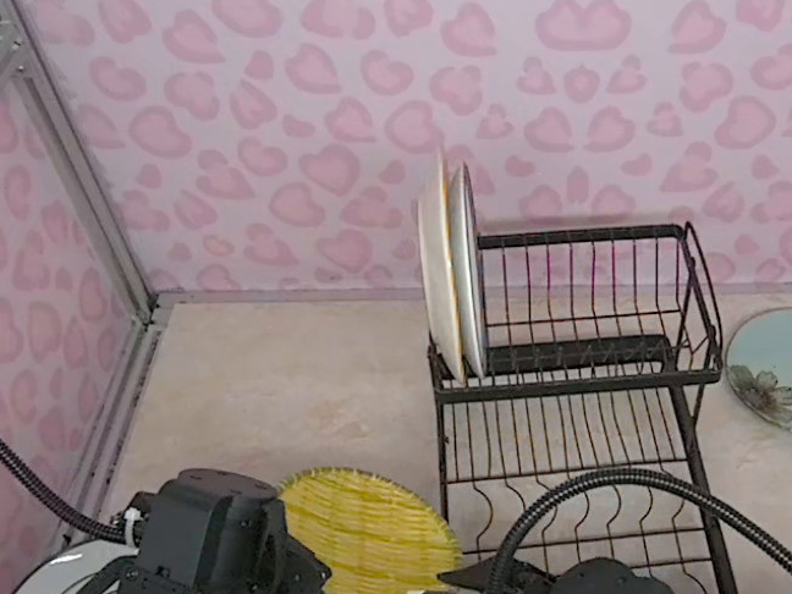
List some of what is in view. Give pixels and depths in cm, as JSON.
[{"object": "star plate yellow rim", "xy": [435, 220], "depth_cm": 72.5}, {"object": "white plate orange sunburst", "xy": [471, 311], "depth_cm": 91.7}]
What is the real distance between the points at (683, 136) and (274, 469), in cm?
62.0
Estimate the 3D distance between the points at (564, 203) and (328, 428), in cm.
40.5
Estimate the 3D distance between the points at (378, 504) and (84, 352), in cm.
54.2
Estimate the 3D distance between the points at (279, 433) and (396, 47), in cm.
46.4
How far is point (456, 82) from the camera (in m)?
1.032
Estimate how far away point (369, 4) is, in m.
0.965
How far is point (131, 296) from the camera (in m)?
1.229
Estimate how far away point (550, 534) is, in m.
0.980
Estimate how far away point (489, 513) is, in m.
0.986
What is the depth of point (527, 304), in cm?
93.4
